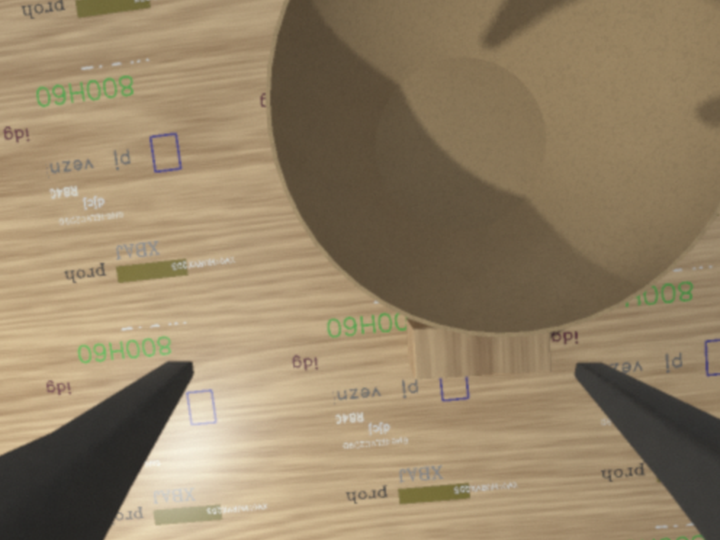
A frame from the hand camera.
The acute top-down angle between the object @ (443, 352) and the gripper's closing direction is 4°.
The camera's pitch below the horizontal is 87°.
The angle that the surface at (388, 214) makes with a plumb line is 45°.
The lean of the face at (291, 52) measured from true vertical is 16°.
